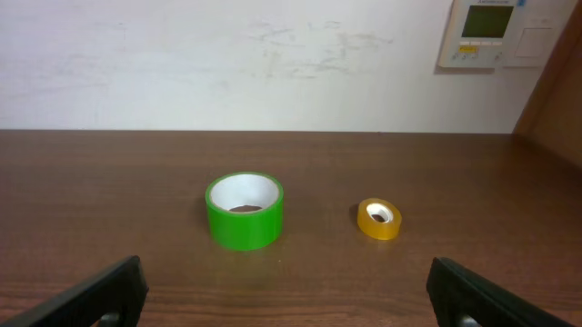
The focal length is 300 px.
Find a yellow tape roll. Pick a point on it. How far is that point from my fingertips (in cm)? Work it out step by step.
Where the fingertips would meet: pixel (287, 270), depth: about 9.5 cm
Yellow tape roll: pixel (380, 230), depth: about 35.0 cm
Forward = object depth - fingertip depth = 35.0 - 9.5 = 25.5 cm
Right of the fingertips: about 11.0 cm
Down from the fingertips: about 4.6 cm
Straight-line distance = sqrt(forward^2 + right^2 + down^2) = sqrt(25.5^2 + 11.0^2 + 4.6^2) = 28.1 cm
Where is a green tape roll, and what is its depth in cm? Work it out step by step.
Location: (243, 231)
Edge pixels: (207, 211), (282, 211)
Apparent span = 282 - 207 = 75 px
Real span: about 8.2 cm
Depth = focal length * real span / apparent span = 300 * 8.2 / 75 = 32.8 cm
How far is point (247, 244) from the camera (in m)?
0.328
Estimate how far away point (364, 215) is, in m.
0.364
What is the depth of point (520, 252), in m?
0.340
